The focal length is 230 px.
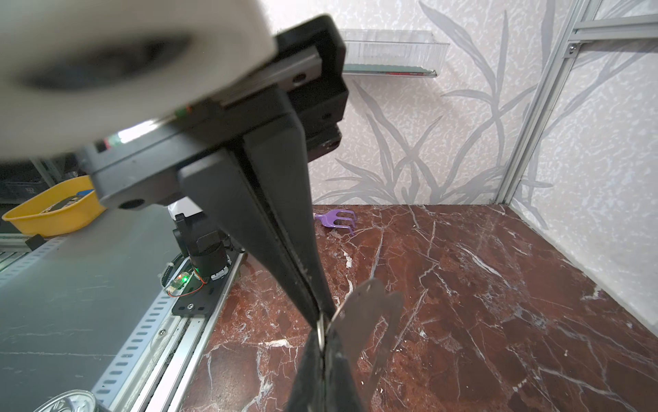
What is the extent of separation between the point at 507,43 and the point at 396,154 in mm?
330

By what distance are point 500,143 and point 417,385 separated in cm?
63.4

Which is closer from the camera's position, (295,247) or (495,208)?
(295,247)

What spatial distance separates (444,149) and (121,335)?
0.819 m

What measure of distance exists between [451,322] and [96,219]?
0.898 meters

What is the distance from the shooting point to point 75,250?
1.797ft

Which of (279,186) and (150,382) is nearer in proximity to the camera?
(279,186)

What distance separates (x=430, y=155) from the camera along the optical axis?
2.217 feet

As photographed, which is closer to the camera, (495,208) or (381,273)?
(381,273)

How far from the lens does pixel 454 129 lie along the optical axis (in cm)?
63.8

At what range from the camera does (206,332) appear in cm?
38.3

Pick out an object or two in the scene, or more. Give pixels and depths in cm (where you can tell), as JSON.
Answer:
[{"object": "purple fork toy", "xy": [336, 219], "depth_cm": 60.4}, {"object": "keyring", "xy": [370, 321]}]

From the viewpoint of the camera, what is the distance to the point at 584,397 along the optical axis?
0.301 m

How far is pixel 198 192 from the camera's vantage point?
0.258ft

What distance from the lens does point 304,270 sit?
0.301ft

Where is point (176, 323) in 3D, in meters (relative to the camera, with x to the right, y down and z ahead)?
(-0.244, 0.184, 0.394)

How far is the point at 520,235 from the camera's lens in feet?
1.840

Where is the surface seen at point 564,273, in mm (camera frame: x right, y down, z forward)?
(490, 124, 465)
